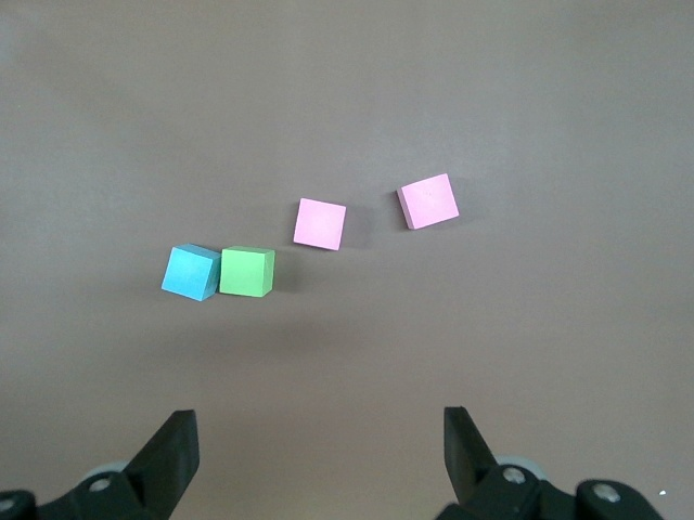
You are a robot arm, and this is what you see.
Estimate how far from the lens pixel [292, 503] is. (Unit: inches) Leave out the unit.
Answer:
26.3
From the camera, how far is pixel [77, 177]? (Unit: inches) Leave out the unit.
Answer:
24.3
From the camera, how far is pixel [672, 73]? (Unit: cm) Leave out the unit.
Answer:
58.6
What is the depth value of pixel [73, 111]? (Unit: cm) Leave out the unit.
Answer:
60.8
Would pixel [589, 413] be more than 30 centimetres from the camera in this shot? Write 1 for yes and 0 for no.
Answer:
1
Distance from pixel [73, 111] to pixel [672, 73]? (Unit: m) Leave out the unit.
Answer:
0.861
